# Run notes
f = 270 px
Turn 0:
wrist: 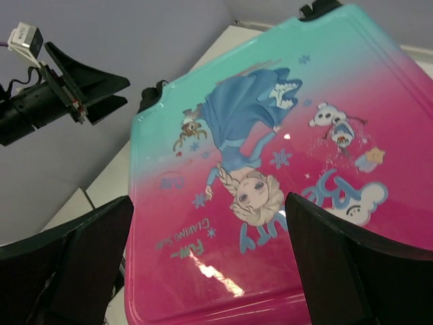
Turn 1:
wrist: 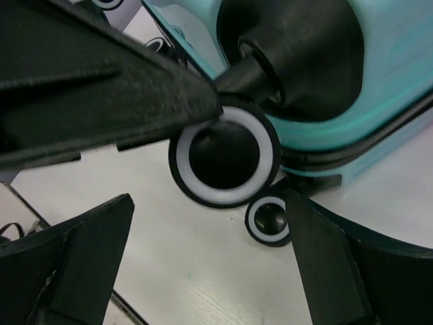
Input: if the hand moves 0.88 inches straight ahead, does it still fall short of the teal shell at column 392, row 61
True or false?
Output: True.
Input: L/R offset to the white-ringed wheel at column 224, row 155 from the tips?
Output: 0.4 inches to the right.
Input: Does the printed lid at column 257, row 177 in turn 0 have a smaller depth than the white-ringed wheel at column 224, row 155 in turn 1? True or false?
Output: False.
